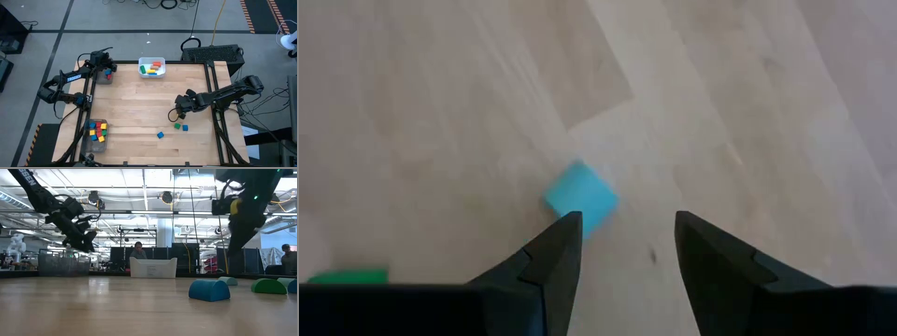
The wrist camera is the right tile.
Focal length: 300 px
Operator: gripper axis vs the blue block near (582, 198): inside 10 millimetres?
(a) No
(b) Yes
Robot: (a) No
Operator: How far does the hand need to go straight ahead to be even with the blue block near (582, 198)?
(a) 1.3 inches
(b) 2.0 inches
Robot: (b) 2.0 inches
